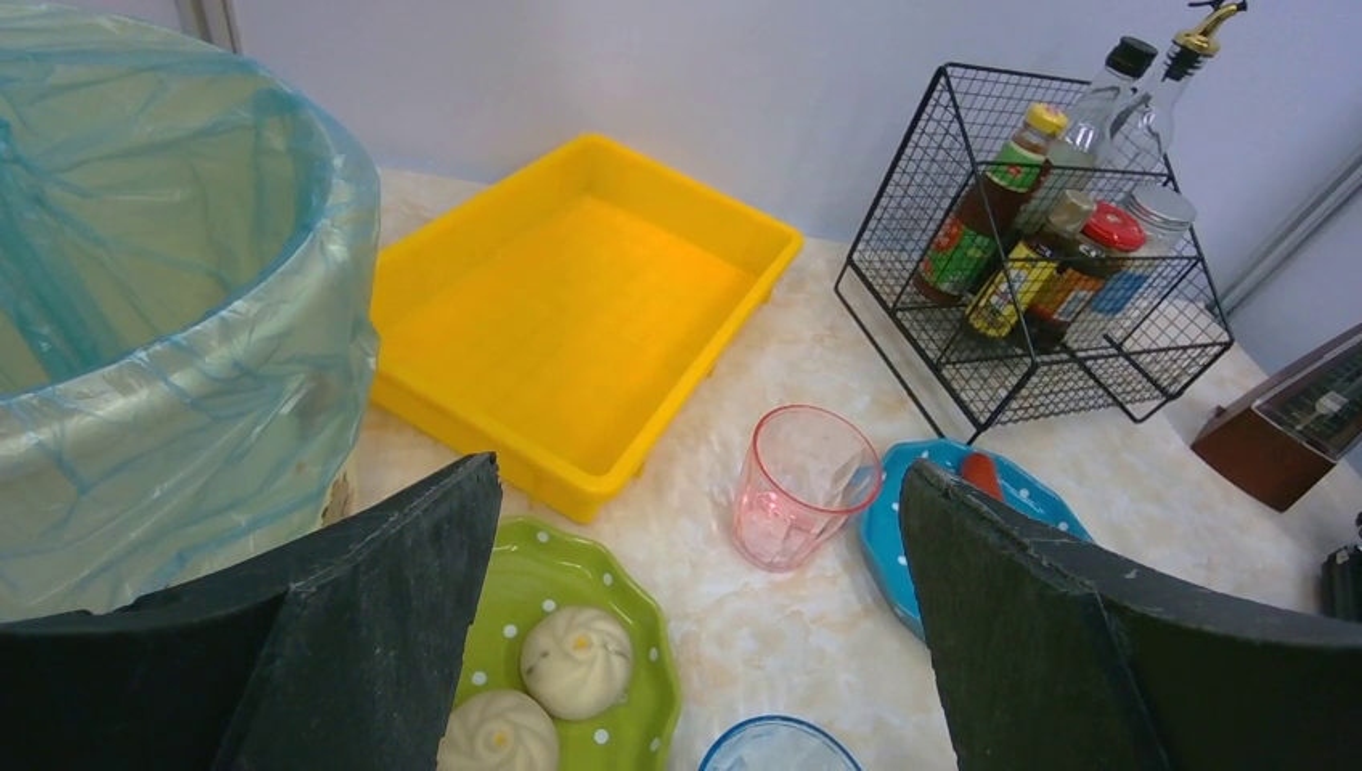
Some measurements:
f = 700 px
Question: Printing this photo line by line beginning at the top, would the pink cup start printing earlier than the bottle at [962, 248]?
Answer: no

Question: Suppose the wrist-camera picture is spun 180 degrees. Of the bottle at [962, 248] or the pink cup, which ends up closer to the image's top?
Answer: the pink cup

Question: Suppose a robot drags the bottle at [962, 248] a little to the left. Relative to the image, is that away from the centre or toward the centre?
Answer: toward the centre

